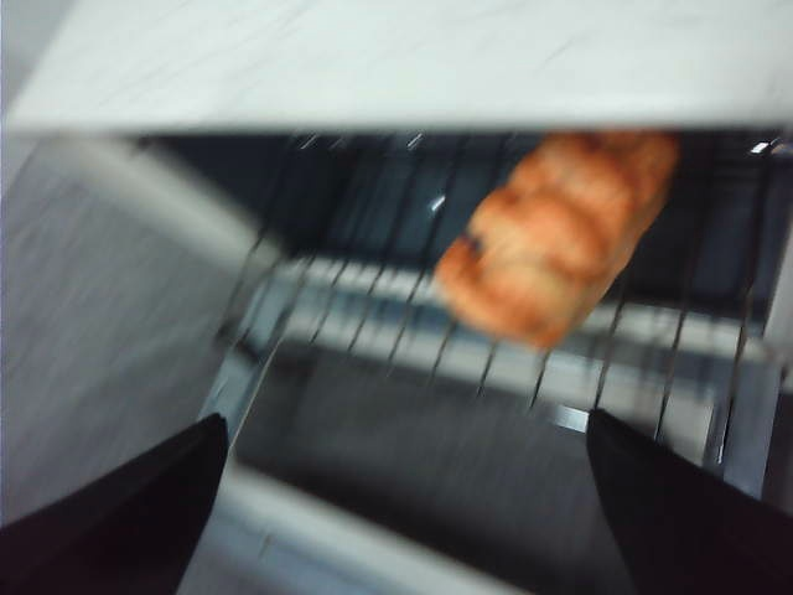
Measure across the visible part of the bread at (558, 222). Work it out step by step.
Actual size ≈ 5.4 cm
Edge pixels: (507, 184), (621, 269)
Size in pixels = √((621 - 507)² + (269 - 184)²) = 142 px
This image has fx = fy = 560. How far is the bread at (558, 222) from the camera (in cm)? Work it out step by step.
Depth = focal length · actual size / size in pixels = 560 · 5.4 / 142 = 21.3 cm
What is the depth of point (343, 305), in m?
0.362
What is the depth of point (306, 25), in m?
0.170
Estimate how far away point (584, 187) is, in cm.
19.5
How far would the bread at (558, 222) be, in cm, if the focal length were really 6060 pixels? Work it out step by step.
Depth = focal length · actual size / size in pixels = 6060 · 5.4 / 142 = 230.5 cm
